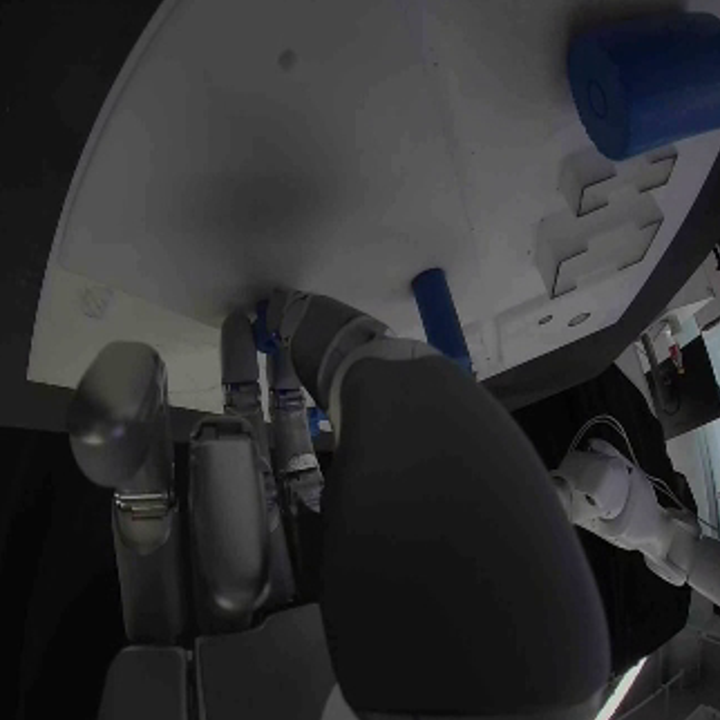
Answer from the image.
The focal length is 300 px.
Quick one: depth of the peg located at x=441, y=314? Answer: 12.4 centimeters
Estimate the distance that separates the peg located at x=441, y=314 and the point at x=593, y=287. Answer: 16.2 centimeters
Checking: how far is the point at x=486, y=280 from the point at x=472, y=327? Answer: 5.4 centimeters
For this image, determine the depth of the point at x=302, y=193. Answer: 8.4 centimeters
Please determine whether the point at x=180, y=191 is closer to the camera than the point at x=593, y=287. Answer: yes
